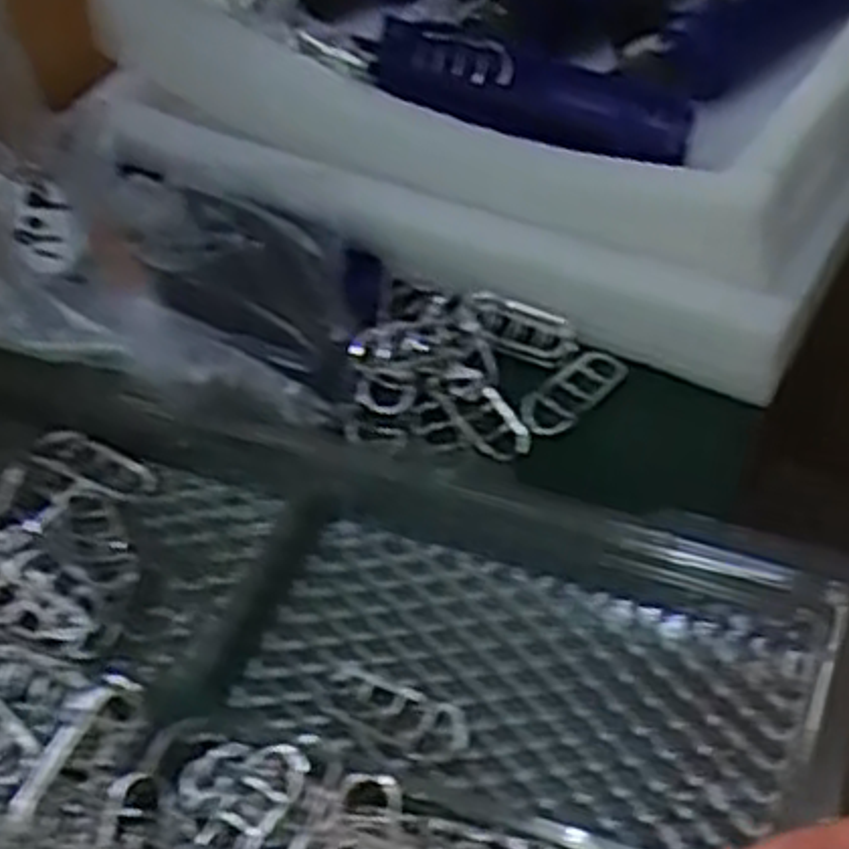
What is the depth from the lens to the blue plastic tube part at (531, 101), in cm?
55.9
